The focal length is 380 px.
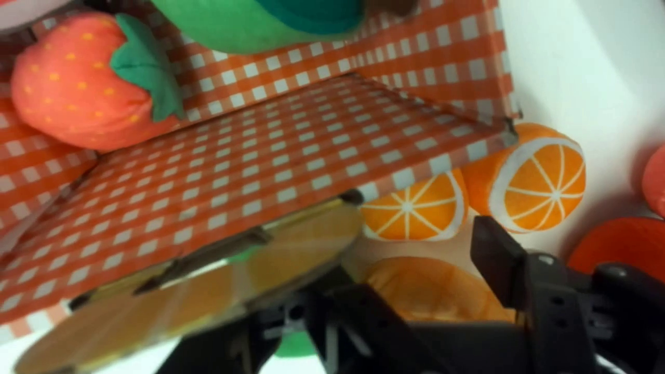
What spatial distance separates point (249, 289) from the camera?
78 mm

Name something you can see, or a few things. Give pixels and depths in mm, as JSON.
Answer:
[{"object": "blurred cardboard handle", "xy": [207, 316], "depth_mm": 73}]

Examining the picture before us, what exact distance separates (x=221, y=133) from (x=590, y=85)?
191mm

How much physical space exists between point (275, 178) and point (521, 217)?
0.388 feet

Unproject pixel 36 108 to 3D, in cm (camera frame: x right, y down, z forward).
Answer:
(-11.3, -3.0, 14.5)

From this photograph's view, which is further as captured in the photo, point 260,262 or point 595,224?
point 595,224

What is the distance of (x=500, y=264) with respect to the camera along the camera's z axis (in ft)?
0.462

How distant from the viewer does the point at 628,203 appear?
225 millimetres

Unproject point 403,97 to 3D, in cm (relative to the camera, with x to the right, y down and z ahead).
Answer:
(2.6, -3.4, 14.4)

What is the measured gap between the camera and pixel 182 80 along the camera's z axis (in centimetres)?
17.9

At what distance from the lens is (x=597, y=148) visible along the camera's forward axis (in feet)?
0.698

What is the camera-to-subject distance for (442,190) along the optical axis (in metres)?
0.168

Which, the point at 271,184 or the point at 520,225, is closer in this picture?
the point at 271,184

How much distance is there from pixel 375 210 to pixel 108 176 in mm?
116

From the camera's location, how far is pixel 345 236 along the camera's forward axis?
8.5 cm

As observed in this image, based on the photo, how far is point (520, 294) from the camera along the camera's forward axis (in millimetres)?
127

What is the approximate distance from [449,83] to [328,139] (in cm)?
4.3

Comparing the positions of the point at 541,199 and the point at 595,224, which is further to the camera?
the point at 595,224
